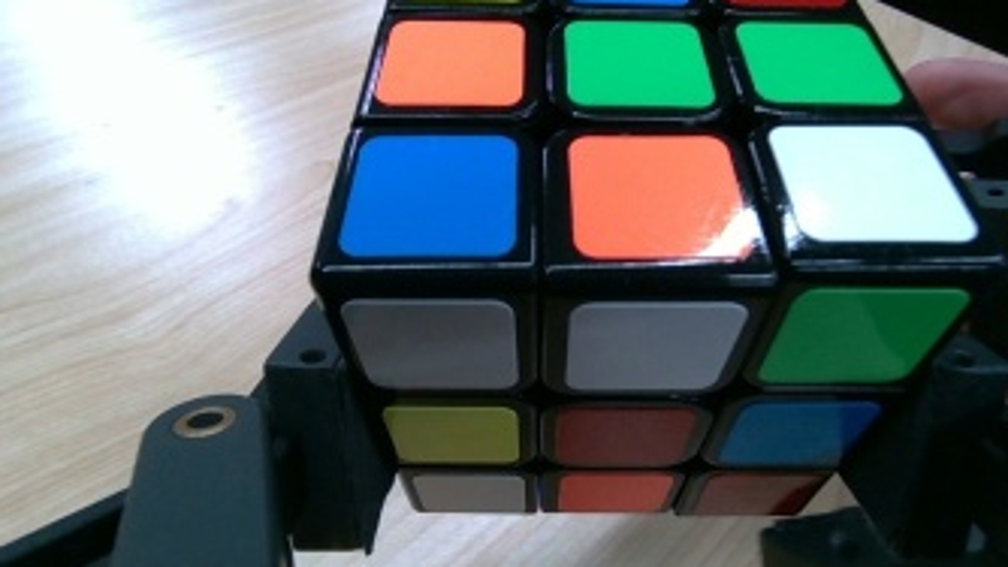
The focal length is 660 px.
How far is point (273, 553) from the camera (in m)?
0.052
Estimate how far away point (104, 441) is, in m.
0.182
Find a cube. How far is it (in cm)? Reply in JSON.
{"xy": [635, 212], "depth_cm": 6.4}
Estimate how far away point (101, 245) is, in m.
0.230
